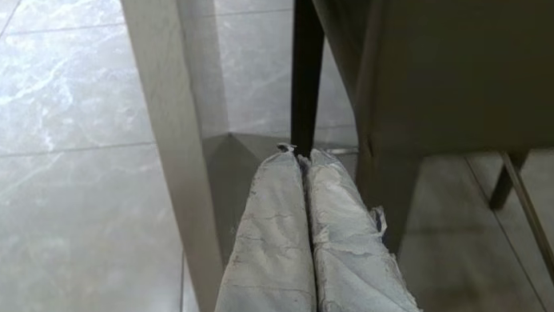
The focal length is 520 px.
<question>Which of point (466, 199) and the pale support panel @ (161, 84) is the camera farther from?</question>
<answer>point (466, 199)</answer>
